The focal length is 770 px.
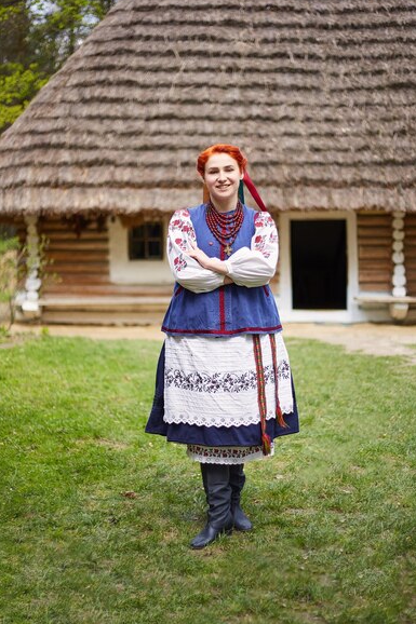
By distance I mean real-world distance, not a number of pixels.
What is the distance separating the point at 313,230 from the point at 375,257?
154 inches

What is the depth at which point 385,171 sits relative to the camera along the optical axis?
10.2m

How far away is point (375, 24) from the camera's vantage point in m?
11.3

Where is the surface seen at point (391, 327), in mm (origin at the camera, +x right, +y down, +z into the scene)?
(2541, 216, 10614)

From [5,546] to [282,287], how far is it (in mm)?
8003

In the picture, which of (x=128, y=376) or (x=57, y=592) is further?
(x=128, y=376)

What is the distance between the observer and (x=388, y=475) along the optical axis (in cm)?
438

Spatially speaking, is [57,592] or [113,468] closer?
[57,592]

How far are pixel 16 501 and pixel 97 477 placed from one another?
0.56m

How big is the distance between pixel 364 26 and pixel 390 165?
251 cm

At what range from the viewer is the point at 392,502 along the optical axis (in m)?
3.96

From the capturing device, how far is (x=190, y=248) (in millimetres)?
3418

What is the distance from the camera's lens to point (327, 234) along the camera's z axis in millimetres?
14945

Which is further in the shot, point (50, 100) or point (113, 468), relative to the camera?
point (50, 100)

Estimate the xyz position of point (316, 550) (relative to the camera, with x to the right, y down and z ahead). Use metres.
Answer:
(0.48, 1.07, 3.44)

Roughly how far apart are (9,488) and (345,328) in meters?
7.03

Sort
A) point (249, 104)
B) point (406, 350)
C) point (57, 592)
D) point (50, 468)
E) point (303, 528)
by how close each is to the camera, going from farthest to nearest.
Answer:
1. point (249, 104)
2. point (406, 350)
3. point (50, 468)
4. point (303, 528)
5. point (57, 592)

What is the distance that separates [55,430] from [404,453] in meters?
2.36

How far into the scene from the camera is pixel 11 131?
10892 mm

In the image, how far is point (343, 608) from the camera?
9.51ft

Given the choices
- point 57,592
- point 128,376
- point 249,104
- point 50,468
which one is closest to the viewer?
point 57,592

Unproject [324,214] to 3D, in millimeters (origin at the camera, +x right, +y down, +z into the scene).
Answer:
(1672, -1402, 10982)

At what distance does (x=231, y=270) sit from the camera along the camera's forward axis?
10.9 feet
